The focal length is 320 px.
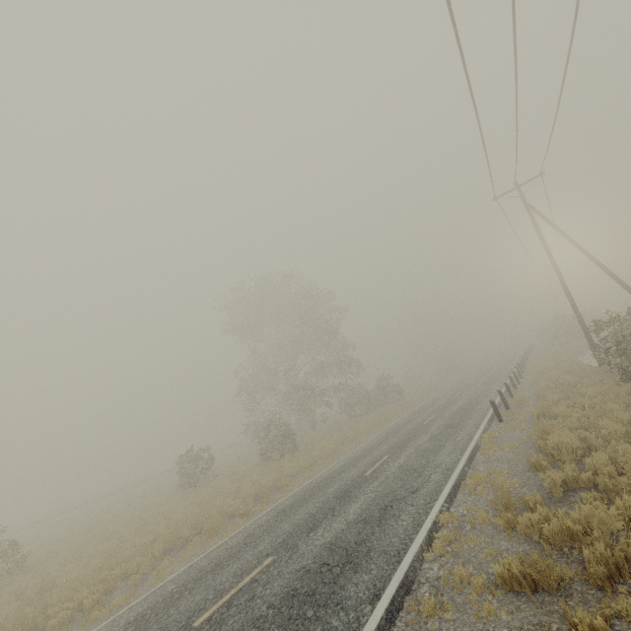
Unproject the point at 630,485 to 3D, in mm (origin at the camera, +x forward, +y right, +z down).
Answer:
(6312, 6303, 3403)

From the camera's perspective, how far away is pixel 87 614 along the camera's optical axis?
8.94 metres

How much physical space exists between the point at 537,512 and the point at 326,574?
4.31m

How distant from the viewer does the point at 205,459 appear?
949 inches

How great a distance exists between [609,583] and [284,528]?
7.81 meters

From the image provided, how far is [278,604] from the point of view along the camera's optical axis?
19.6ft

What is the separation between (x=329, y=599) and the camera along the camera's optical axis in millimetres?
5695

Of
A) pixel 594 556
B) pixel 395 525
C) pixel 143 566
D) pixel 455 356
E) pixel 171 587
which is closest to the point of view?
pixel 594 556

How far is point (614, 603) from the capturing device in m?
3.98

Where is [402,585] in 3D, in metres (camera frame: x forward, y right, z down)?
(5.59, 1.55, 4.78)

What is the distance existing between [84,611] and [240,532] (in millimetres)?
4674

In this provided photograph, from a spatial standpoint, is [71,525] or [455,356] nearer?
[71,525]

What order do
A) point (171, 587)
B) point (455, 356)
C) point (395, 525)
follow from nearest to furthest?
point (395, 525) → point (171, 587) → point (455, 356)

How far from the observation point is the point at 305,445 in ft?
86.5

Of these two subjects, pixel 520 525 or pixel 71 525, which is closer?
pixel 520 525

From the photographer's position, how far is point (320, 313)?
3419cm

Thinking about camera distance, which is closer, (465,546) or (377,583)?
(377,583)

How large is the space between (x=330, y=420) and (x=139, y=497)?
70.8 ft

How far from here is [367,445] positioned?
715 inches

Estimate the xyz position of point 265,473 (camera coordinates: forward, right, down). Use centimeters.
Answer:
(1900, -300, 953)

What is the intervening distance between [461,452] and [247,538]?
787 cm

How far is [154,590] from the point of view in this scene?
8.73m
